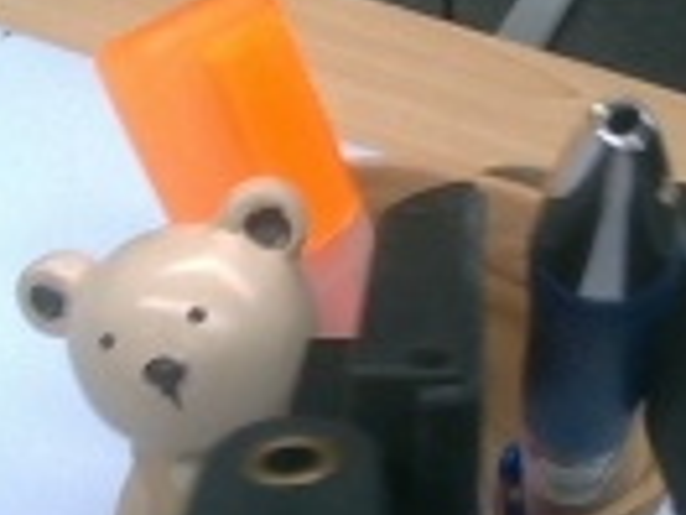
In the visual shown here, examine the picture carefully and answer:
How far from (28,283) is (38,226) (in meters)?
0.14

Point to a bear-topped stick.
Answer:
[184,319]

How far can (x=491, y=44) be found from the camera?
374 mm

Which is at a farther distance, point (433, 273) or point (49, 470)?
point (49, 470)

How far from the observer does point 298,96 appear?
0.15m

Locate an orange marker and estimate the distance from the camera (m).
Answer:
[231, 117], 0.143 m

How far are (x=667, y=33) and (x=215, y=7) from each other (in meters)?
1.54

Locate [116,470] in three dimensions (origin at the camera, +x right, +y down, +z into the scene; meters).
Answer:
(-0.043, 0.041, 0.225)

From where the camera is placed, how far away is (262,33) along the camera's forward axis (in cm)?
14.5

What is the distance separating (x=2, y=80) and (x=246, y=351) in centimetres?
21.0

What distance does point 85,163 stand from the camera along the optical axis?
0.29 m

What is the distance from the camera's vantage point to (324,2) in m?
0.38

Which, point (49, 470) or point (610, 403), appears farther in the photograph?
point (49, 470)

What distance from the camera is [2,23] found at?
354 millimetres

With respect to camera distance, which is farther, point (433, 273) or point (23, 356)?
point (23, 356)

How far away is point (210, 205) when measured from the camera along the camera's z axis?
149 mm

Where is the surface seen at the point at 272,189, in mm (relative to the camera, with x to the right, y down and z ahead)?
(-7, -8, 126)

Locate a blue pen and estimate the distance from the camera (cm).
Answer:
[595, 340], 8.8 cm

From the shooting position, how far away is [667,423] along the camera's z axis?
0.282 feet
